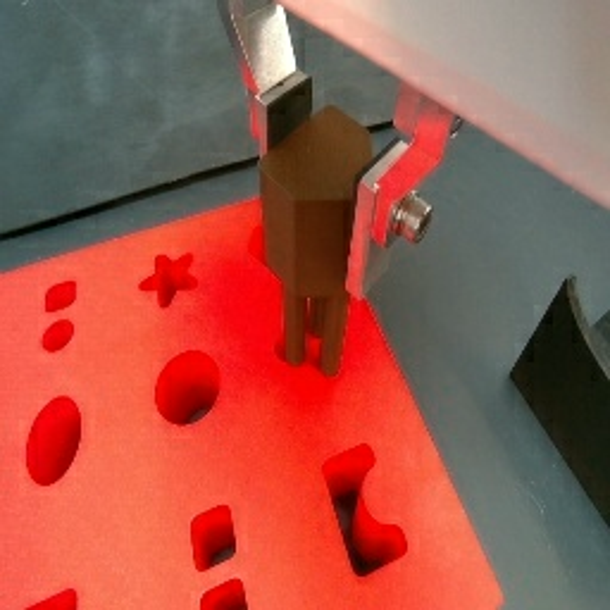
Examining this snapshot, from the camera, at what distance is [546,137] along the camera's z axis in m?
0.062

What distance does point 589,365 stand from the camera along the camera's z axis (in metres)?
0.203

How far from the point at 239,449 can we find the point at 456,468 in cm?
13.8

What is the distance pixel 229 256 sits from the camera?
25.2 cm

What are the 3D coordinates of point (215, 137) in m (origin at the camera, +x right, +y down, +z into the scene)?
(-0.082, -0.127, 0.370)

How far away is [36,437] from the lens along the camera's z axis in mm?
195

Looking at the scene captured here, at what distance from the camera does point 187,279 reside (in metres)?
0.261

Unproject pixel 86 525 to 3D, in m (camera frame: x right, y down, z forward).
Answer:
(-0.096, 0.075, 0.169)

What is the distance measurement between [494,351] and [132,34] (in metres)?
0.374

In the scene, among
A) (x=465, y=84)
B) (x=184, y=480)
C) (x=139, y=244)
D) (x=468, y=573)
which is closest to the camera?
(x=465, y=84)

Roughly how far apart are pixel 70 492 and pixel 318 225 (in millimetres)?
152

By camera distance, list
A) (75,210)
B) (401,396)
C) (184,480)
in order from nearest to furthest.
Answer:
(184,480) → (401,396) → (75,210)

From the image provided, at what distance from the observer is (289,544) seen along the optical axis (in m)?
0.164

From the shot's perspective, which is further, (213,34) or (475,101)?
(213,34)

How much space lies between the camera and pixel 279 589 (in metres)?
0.156

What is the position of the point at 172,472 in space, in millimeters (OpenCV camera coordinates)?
(-61, 60, 180)

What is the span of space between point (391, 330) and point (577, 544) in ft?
0.474

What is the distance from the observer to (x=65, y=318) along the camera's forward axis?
0.746 feet

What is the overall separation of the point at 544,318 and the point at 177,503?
0.222m

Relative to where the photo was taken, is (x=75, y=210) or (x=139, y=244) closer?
(x=139, y=244)

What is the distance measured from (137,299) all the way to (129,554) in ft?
0.377

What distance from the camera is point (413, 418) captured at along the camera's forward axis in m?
0.193

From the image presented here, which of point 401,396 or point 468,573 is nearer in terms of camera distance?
point 468,573
